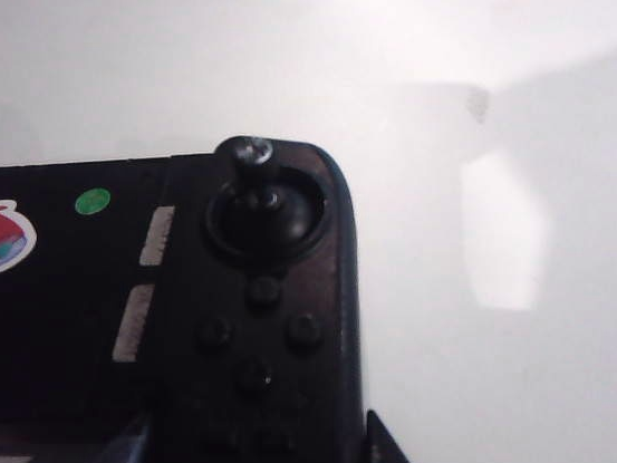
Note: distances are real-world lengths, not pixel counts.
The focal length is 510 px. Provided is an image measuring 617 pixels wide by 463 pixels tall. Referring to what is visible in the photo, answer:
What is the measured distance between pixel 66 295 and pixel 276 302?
57 mm

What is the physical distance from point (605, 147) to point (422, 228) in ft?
0.217

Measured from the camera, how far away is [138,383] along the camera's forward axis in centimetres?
10.6

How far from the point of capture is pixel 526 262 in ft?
0.483

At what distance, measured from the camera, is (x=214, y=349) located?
0.099 m

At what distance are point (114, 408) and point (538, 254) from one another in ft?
0.388

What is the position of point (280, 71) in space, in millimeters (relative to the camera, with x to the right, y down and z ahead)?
(-11, -64, 201)

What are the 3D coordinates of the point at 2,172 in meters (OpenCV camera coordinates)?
(-0.094, -0.018, 0.156)

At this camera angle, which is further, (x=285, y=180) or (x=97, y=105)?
(x=97, y=105)

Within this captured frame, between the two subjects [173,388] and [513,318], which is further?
[513,318]

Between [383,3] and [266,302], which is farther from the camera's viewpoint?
[383,3]

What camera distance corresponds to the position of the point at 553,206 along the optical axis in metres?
0.155

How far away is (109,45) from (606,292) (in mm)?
212

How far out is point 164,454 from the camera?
9.0 cm

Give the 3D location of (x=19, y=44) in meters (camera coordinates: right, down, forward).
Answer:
(-0.132, -0.085, 0.229)

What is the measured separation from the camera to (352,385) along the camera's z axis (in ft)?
0.305

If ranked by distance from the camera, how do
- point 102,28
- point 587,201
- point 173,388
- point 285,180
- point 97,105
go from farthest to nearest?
point 102,28, point 97,105, point 587,201, point 285,180, point 173,388

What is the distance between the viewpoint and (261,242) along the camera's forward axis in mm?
111

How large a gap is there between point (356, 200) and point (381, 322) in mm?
42

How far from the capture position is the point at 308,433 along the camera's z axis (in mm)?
88

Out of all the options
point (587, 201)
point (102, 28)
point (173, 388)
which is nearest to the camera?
point (173, 388)

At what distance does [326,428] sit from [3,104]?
0.197 m

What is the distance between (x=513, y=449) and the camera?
12.3 centimetres
